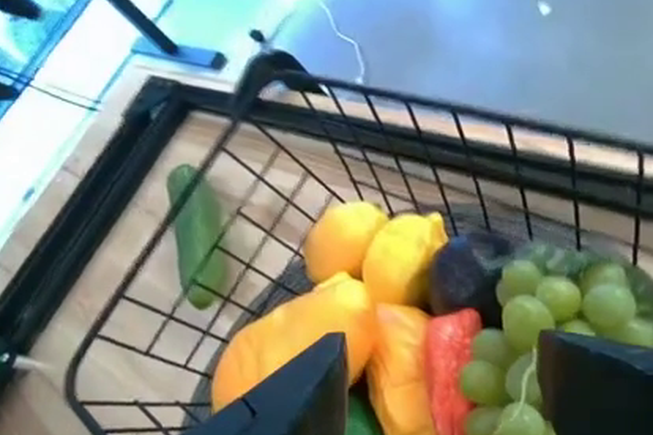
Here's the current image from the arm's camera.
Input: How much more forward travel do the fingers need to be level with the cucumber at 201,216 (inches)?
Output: around 13.4 in
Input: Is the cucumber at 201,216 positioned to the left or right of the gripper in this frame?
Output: left
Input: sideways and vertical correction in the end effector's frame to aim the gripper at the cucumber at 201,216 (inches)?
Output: left: 7.3 in; down: 2.5 in
